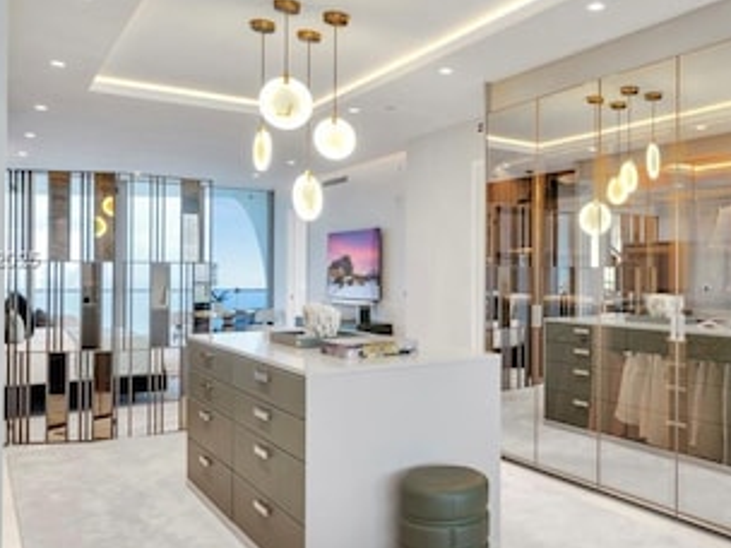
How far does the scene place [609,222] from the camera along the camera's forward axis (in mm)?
4576

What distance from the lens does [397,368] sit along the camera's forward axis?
3220 millimetres

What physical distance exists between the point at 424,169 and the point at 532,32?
10.4ft

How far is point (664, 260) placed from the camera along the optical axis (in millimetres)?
4160

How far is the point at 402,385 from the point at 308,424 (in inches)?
18.2

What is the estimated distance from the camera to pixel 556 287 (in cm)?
516

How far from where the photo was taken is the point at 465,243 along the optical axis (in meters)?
6.55

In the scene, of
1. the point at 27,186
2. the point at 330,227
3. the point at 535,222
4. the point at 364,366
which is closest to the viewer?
the point at 364,366

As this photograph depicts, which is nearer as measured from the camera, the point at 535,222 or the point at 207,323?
the point at 535,222

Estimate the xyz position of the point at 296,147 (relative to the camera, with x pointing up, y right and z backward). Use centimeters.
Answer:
(154, -75, -867)

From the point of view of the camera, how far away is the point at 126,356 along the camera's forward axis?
710cm

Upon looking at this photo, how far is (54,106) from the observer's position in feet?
22.5

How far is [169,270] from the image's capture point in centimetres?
715

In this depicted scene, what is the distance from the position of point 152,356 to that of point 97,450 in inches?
55.0

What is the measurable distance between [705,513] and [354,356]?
2232 millimetres

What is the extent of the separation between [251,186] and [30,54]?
807 cm

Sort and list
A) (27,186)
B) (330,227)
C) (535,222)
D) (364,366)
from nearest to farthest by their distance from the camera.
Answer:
(364,366), (535,222), (27,186), (330,227)

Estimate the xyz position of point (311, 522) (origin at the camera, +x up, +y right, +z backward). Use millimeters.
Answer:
(-1055, -200, -3061)

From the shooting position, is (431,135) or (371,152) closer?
(431,135)

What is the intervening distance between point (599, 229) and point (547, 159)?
2.41 feet

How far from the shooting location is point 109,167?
36.8 feet

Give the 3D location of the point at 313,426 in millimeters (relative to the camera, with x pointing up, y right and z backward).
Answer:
(-648, -191, -3059)
